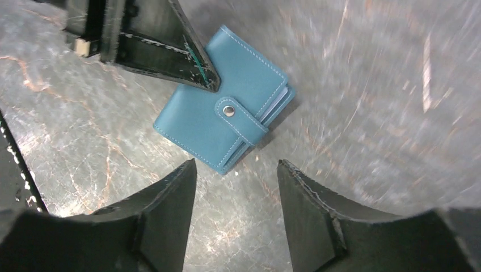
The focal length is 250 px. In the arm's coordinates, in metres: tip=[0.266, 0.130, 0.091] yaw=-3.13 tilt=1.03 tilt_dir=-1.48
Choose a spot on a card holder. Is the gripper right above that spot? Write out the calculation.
Card holder: at (214, 123)
Spot straight below the gripper: (249, 166)
Gap right in the image ≈ -0.027 m
Gap up in the image ≈ 0.036 m
Image right, in the arm's axes = (cos(yaw), sin(yaw)) = (cos(-3.13), sin(-3.13)) = (-1.000, -0.012)
Image up, in the arm's axes = (-sin(yaw), cos(yaw)) = (0.012, -1.000)
Move = gap right × image right + gap up × image up = -0.027 × (-1.000, -0.012) + 0.036 × (0.012, -1.000) = (0.027, -0.036) m
New position = tip + move = (0.266, 0.130) + (0.027, -0.036) = (0.293, 0.094) m
Distance to move = √(0.027² + (-0.036)²) = 0.045 m
Lined up (within 0.02 m)? 0.045 ≥ 0.02, so no
